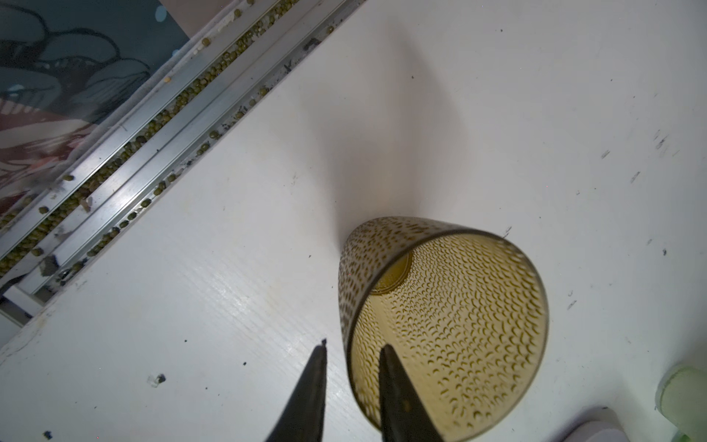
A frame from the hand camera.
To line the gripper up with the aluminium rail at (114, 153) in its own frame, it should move 17 cm to the left and 4 cm up.
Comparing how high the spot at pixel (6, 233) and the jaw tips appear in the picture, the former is higher.
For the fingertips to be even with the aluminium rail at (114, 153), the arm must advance 12 cm.
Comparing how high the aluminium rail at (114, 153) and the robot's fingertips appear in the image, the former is higher.
